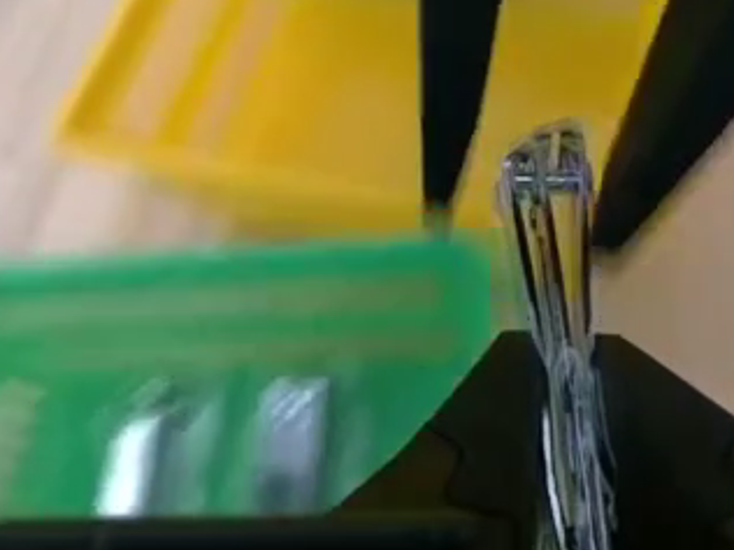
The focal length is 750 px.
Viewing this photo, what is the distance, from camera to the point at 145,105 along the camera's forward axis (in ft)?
0.714

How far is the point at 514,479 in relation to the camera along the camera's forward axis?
65mm

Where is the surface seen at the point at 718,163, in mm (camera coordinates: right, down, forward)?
(103, -33, 207)

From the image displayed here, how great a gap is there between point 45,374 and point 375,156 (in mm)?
112

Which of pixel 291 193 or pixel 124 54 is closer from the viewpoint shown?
pixel 291 193

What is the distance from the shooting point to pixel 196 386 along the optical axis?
0.222 metres

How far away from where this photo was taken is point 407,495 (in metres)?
0.063

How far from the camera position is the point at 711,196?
20.4 centimetres

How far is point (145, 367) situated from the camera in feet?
0.729

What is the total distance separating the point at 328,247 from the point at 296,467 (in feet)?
0.220

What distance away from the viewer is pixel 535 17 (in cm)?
24.2

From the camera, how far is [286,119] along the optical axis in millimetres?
253

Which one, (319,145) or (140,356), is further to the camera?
(319,145)

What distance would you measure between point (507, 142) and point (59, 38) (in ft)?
0.587

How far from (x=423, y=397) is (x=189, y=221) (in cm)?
9.9

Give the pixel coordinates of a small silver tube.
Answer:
[551,226]

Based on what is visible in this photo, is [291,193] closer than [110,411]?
Yes

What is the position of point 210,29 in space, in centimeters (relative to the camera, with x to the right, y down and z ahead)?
(-4.7, -7.6, 24.0)
